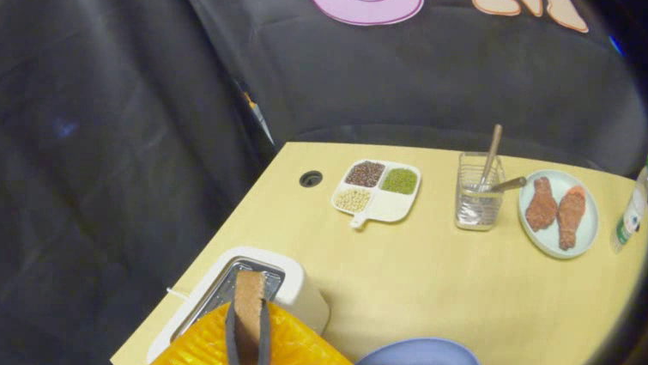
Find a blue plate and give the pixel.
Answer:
[455, 361]

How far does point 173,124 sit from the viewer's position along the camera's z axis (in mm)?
609

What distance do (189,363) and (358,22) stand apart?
69.5 cm

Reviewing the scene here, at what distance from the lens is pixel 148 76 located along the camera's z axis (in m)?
0.53

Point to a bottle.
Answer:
(632, 209)

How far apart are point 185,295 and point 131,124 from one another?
0.45 meters

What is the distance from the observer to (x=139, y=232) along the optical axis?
21.57 inches

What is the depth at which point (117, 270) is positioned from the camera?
495 mm

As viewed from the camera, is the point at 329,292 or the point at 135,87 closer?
the point at 329,292

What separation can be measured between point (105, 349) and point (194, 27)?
41.13 inches

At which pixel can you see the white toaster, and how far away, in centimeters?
(306, 292), 28.0 centimeters

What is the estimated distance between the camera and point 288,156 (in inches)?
30.78

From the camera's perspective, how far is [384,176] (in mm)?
583

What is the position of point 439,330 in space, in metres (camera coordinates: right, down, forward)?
(0.180, 0.226, 0.322)

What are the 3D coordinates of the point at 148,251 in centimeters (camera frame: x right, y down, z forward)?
(-41.8, 19.3, 56.9)

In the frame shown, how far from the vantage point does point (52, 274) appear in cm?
35.5

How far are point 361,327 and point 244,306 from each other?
30.5 cm

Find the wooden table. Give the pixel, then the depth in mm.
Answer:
[425,281], 394 mm

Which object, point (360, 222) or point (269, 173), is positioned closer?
point (360, 222)

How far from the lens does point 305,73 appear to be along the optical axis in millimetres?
702
